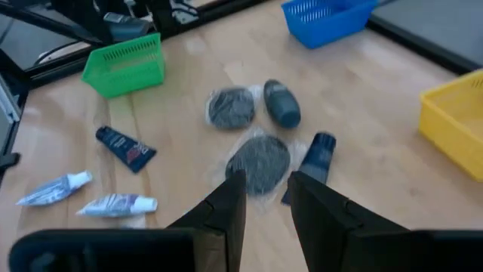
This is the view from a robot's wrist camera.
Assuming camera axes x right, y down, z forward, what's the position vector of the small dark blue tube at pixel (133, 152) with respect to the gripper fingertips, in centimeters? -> [-18.0, 0.2, 26.6]
